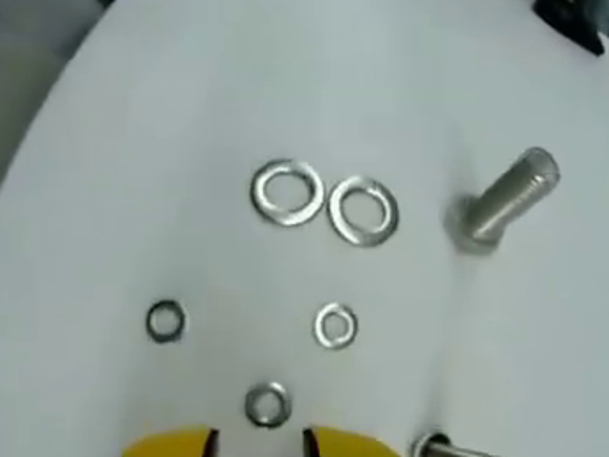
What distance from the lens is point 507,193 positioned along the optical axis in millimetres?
142

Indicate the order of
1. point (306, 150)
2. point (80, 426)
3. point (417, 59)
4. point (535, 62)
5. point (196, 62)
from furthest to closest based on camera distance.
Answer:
point (535, 62) → point (417, 59) → point (196, 62) → point (306, 150) → point (80, 426)

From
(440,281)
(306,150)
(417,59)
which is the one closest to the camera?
(440,281)

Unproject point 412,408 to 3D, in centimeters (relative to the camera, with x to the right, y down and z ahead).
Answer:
(4.9, 7.5, 14.3)

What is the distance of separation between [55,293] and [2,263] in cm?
4.1

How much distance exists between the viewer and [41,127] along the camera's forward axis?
181mm

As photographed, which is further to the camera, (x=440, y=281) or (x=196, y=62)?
(x=196, y=62)

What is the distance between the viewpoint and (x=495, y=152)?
8.22 inches

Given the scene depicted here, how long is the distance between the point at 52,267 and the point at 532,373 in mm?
245

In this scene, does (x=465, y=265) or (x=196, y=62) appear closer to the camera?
(x=465, y=265)

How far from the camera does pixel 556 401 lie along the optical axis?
0.151 meters

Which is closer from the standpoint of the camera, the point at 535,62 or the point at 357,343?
the point at 357,343

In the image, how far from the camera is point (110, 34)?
221mm

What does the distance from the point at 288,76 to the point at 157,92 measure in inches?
3.05

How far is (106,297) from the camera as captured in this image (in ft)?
0.481

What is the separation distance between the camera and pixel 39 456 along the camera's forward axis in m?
0.111

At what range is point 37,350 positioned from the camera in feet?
0.431

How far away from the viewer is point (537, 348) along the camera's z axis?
16.1 centimetres

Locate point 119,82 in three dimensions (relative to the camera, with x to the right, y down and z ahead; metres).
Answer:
(-0.111, -0.095, 0.200)

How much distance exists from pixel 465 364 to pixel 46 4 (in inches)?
14.12

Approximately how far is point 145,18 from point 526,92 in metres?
0.293

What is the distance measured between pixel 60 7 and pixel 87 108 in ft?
0.398

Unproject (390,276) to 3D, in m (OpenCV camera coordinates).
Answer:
(0.040, 0.021, 0.167)
